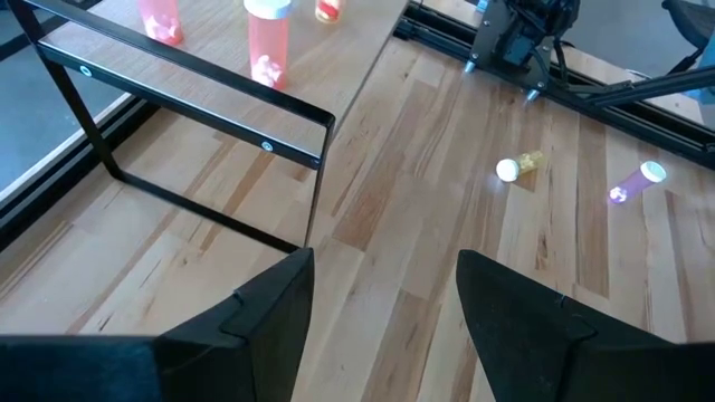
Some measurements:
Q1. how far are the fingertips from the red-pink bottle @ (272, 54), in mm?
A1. The distance from the fingertips to the red-pink bottle @ (272, 54) is 179 mm.

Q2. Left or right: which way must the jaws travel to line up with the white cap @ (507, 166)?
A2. Aligning the TCP with the white cap @ (507, 166) requires a shift to the right.

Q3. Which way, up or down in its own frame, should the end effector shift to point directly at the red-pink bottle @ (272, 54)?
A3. For pointing at the red-pink bottle @ (272, 54), the required vertical shift in the gripper frame is up.

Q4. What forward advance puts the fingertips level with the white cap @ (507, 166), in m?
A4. Only counting the approach direction, the white cap @ (507, 166) is forward of the fingertip plane by 0.33 m.

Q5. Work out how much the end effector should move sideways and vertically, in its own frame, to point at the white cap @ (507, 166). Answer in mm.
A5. The alignment correction needed for the white cap @ (507, 166) in the gripper's frame is 169 mm to the right and 52 mm down.

